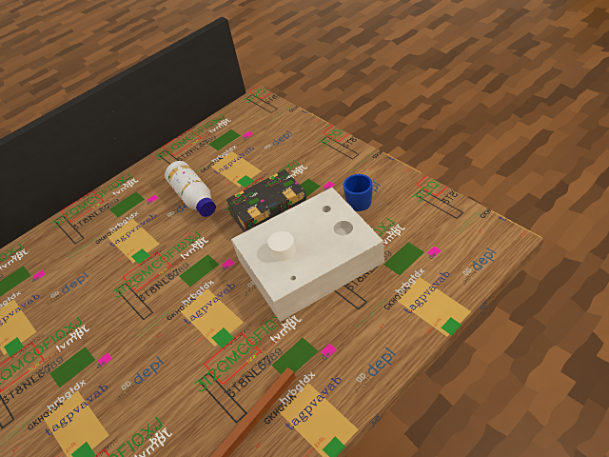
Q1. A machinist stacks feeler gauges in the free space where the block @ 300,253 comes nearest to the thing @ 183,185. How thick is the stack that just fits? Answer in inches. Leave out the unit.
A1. 4.3

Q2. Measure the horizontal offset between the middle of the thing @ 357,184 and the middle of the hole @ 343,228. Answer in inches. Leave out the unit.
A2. 4.0

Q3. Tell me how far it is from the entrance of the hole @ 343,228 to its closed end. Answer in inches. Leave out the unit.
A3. 0.6

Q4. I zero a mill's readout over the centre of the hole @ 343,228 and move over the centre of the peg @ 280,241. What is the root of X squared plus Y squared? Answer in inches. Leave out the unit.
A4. 3.8

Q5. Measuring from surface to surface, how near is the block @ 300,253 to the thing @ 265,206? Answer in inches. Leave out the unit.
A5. 1.1

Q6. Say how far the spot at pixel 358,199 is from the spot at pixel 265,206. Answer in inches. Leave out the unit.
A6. 5.8

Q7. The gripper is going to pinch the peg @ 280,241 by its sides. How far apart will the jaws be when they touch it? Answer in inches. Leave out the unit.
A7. 1.5

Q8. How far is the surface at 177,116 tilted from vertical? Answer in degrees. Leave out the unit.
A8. 0

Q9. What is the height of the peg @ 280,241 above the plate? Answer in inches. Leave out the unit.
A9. 0.9

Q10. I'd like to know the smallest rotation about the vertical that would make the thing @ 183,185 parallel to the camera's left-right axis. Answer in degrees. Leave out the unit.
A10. 56

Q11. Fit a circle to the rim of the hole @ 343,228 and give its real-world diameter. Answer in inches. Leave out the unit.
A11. 1.1

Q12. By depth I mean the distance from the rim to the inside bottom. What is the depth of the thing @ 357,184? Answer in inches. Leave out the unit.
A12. 1.6

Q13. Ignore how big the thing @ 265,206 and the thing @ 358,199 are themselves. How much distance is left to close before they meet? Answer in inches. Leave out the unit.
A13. 2.5

